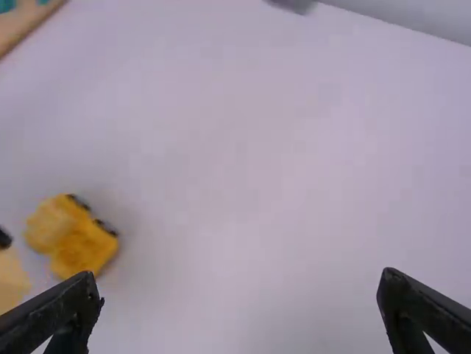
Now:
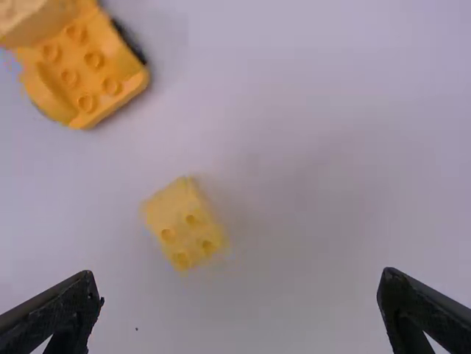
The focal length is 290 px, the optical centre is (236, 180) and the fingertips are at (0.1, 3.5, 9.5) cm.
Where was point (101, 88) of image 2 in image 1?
[91, 257]
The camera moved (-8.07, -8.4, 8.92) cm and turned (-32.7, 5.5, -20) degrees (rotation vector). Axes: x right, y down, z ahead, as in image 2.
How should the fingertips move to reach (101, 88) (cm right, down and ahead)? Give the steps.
In image 1: (91, 257)
Lens distortion: small
Without the rotation = (91, 257) rotated by (32.7, -5.5, 20) degrees = (54, 21)
Disparity in y = 21 − 88 = -67 px
Pixels from centre = 21 − 180 = -159 px
Depth = (focal length × move down − pixels from centre × move ahead) ÷ disparity = (290 × (-8.4) − (-159) × 8.92) ÷ (-67) = (-2436 − (-1418.28)) ÷ (-67) = -1017.72 ÷ (-67) = 15.2 cm
Right of the camera = (x − centre x) × depth ÷ focal length = (101 − 236) × 15.2 ÷ 290 = -7.1 cm
Down from the camera = (y − centre y) × depth ÷ focal length = (88 − 180) × 15.2 ÷ 290 = -4.8 cm
From the fingertips = (right, down, depth) − fingertips = (-7.1, -4.8, 15.2) − (0.1, 3.5, 9.5) = (-7.2, -8.3, 5.7) cm
Between the fingers? no
